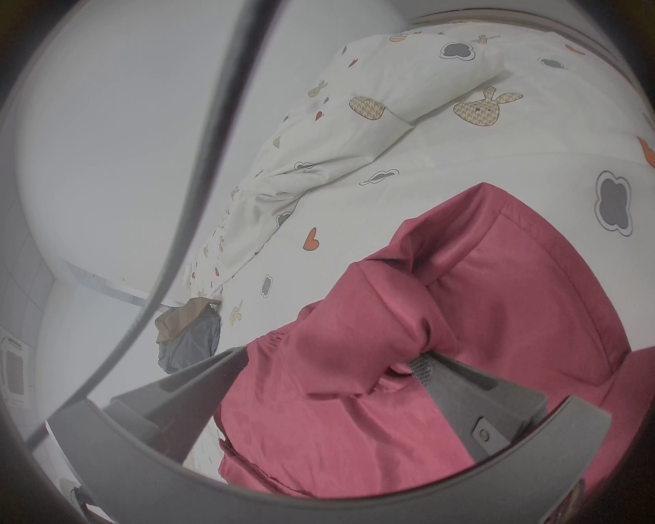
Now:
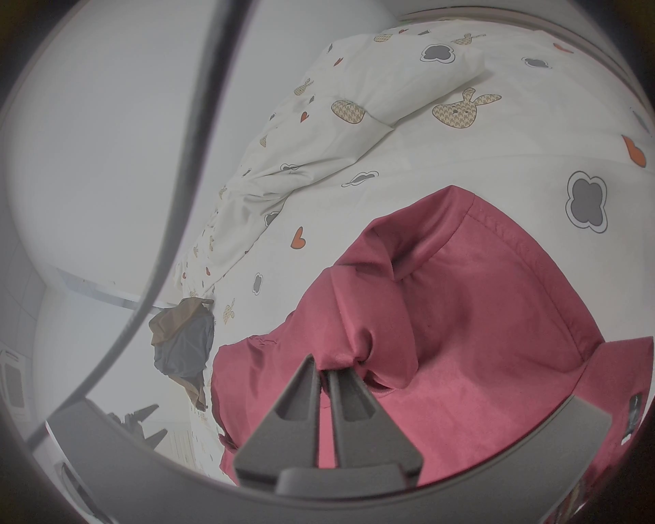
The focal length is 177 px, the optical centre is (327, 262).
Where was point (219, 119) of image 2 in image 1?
[232, 120]
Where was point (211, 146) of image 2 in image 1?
[224, 147]
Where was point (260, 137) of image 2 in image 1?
[273, 138]
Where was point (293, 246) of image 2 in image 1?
[305, 247]
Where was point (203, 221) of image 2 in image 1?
[214, 222]
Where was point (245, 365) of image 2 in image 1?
[251, 368]
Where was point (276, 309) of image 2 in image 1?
[286, 313]
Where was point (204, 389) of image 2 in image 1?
hidden
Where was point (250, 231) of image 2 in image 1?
[261, 232]
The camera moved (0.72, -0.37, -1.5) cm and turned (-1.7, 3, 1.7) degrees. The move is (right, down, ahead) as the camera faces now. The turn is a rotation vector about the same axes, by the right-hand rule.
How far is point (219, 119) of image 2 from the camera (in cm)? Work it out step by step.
Match in image 1: (232, 120)
Lens distortion: too large to triangulate
Depth ~ 53.9 cm
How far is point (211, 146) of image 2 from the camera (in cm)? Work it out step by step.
Match in image 1: (224, 147)
Lens distortion: too large to triangulate
Depth ~ 62.1 cm
